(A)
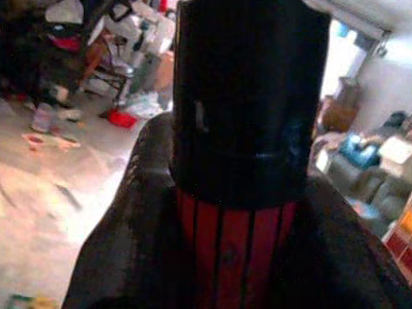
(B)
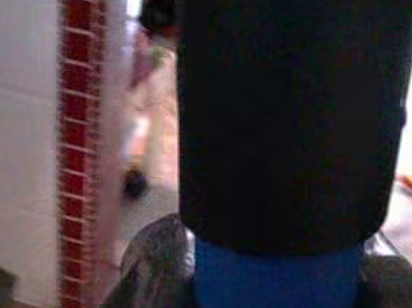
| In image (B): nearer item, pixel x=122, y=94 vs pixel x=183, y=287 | pixel x=183, y=287 |
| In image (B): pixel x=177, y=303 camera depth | 65 mm |
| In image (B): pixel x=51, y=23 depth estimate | 845 mm |
